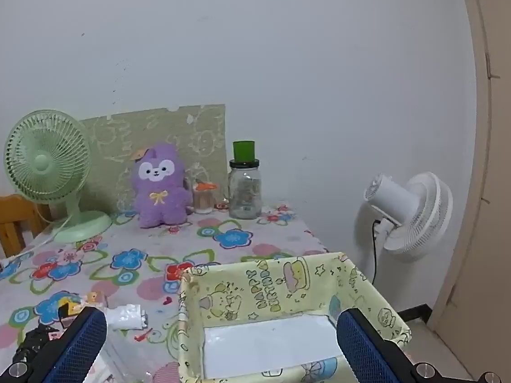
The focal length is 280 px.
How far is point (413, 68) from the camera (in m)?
0.68
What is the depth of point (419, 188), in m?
0.67
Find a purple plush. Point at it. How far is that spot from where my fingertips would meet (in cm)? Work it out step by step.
Where the fingertips would meet: pixel (222, 307), depth: about 12.9 cm
Purple plush: pixel (158, 172), depth: about 67.0 cm
Forward = object depth - fingertip depth = 67.0 - 12.9 = 54.1 cm
Right of the fingertips: about -15.4 cm
Down from the fingertips: about -17.9 cm
Distance = sqrt(forward^2 + right^2 + down^2) = sqrt(54.1^2 + (-15.4)^2 + (-17.9)^2) = 59.0 cm
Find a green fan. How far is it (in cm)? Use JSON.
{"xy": [47, 146], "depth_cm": 48.8}
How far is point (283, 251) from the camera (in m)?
0.53
